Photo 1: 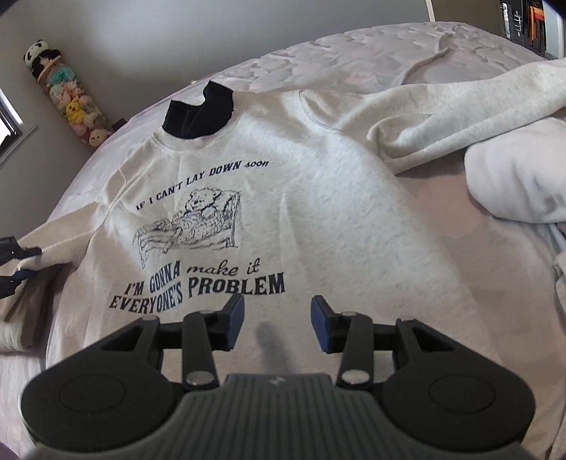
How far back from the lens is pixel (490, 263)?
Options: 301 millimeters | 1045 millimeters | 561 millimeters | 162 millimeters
162 millimeters
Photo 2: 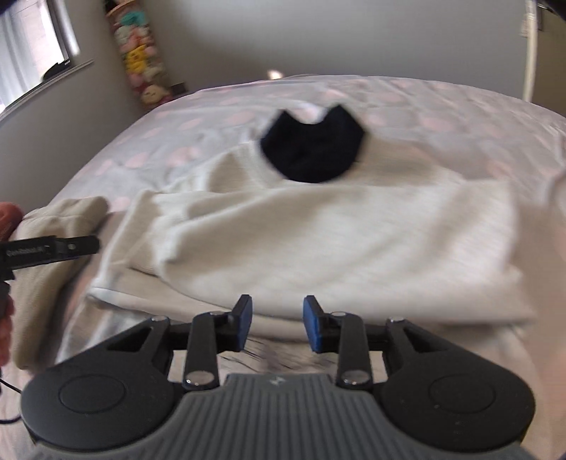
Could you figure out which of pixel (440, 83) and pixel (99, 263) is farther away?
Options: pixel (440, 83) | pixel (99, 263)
pixel (440, 83)
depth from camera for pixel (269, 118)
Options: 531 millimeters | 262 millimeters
531 millimeters
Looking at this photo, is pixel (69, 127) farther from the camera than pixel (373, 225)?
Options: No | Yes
Yes
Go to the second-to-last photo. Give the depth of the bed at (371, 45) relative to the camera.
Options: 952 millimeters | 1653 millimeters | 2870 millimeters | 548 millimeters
548 millimeters
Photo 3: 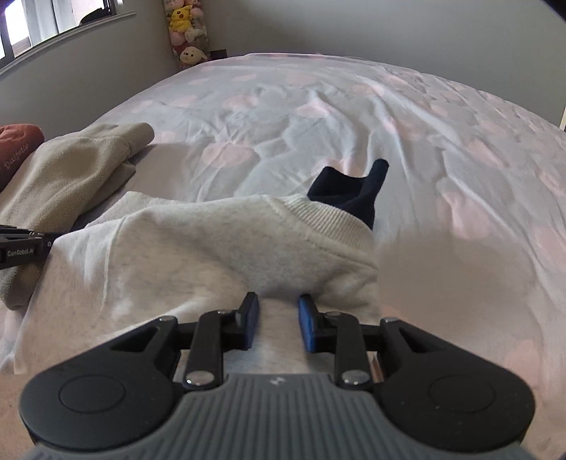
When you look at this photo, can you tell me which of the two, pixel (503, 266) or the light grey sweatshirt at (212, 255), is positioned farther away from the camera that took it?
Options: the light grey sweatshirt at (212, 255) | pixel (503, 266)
pixel (503, 266)
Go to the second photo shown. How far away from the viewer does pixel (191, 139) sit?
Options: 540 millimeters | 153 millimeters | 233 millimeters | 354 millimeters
540 millimeters
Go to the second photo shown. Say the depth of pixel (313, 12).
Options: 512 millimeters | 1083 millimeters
1083 millimeters
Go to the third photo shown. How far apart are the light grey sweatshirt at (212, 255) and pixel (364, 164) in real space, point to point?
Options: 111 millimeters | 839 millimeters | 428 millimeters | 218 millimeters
218 millimeters
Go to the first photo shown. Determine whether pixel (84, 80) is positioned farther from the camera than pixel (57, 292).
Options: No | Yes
Yes
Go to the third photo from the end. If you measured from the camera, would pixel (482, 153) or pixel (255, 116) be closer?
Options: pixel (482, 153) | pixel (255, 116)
pixel (482, 153)
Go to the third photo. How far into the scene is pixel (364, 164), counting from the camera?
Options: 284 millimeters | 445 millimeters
284 millimeters
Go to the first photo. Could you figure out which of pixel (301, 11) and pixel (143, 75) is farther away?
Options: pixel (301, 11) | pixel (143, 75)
pixel (143, 75)
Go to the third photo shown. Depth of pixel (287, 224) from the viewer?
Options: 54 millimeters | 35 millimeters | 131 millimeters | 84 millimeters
131 millimeters
